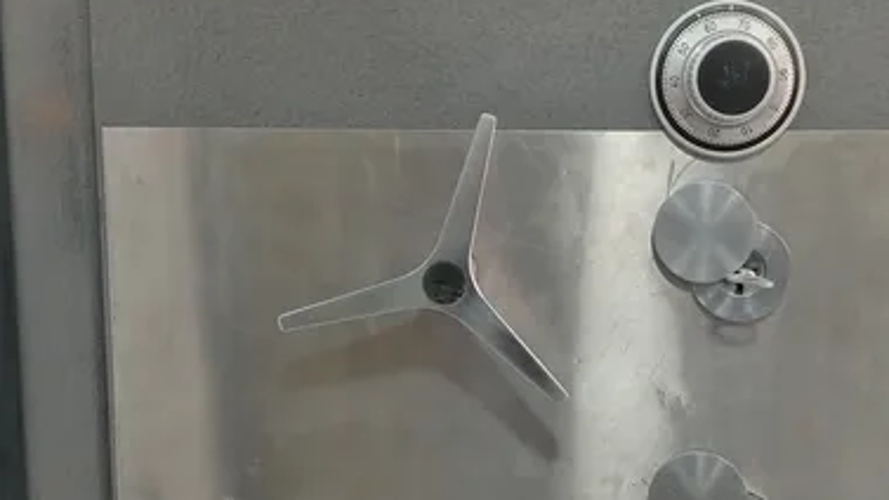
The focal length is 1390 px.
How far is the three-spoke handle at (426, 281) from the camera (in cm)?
75.3
